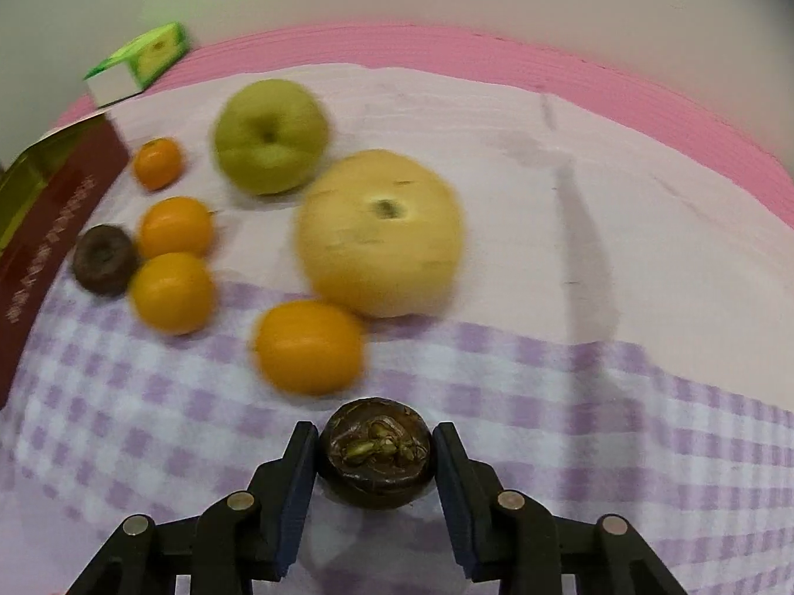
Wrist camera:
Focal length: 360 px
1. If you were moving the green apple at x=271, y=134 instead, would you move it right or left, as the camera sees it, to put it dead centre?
right
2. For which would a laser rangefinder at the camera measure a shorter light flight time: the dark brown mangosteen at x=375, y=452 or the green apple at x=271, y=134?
the dark brown mangosteen
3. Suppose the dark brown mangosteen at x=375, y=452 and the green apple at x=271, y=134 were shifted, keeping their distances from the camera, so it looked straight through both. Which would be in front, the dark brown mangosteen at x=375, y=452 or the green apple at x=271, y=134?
the dark brown mangosteen
